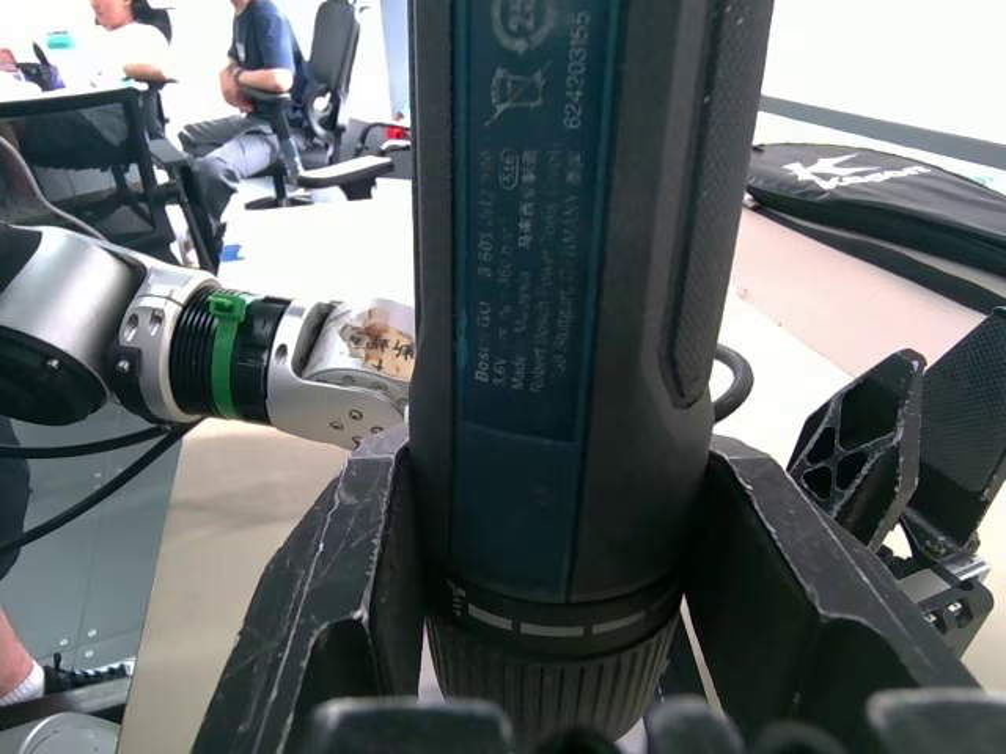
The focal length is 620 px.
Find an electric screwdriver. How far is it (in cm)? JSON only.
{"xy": [585, 126], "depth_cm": 5.7}
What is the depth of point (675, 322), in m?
0.063
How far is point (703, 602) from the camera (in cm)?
8.0
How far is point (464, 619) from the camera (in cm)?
7.9
